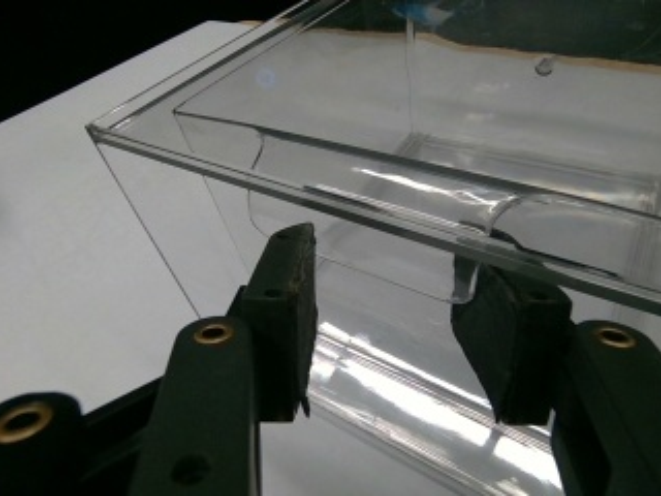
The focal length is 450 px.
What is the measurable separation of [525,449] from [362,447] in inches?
2.30

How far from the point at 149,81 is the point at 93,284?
0.950ft

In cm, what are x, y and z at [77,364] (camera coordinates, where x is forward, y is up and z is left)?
(21.5, -5.5, 11.9)

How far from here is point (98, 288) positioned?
25.0cm

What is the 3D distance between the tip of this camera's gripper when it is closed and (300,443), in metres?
0.094

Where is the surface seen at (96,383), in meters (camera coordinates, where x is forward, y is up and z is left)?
(0.206, -0.061, 0.106)

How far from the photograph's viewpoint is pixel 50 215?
310 mm

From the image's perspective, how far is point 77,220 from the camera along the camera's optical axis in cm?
30.1

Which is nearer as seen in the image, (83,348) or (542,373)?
(542,373)

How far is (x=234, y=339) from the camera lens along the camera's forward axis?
7.0 cm

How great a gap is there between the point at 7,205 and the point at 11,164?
7.0 cm

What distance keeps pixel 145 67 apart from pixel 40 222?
0.262 meters

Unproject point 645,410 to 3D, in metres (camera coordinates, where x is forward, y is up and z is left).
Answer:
(0.054, -0.020, -0.039)

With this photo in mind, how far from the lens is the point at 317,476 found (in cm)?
16.2

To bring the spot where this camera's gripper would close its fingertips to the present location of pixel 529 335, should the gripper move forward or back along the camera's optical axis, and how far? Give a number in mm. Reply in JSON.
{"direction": "back", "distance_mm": 41}

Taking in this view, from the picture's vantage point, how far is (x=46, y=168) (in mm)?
361

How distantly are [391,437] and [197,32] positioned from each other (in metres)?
0.548

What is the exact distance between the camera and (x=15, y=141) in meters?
0.409

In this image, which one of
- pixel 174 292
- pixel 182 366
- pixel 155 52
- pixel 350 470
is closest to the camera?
pixel 182 366

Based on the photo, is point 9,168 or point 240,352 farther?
point 9,168

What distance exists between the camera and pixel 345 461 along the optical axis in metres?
0.164

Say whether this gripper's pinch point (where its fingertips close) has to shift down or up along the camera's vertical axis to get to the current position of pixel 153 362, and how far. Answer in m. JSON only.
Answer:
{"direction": "down", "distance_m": 0.046}

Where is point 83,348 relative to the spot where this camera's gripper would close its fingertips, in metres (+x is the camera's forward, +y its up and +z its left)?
(0.110, -0.042, 0.133)

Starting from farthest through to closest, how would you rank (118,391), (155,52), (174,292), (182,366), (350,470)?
(155,52) → (174,292) → (118,391) → (350,470) → (182,366)

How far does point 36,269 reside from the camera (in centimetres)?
27.1

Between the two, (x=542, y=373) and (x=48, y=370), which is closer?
(x=542, y=373)

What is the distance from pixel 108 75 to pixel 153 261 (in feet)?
1.112
